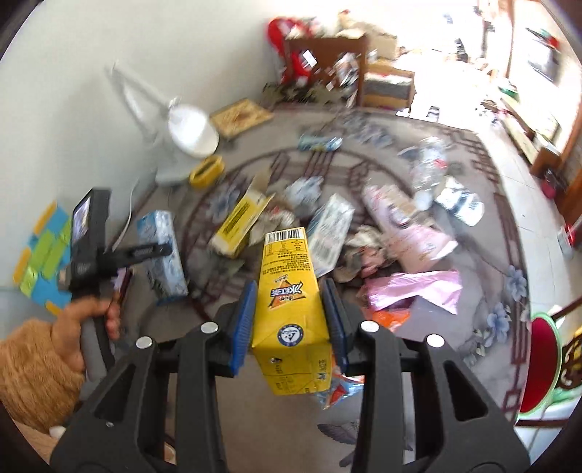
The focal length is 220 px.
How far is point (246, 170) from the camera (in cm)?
47.8
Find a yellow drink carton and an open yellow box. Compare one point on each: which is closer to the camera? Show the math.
Yellow drink carton: pixel (287, 291), depth ≈ 11.6 cm
Open yellow box: pixel (240, 218), depth ≈ 35.3 cm
Depths: 11.6 < 35.3
Closer to the camera: yellow drink carton
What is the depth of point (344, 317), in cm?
8.5
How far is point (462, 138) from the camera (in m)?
0.450
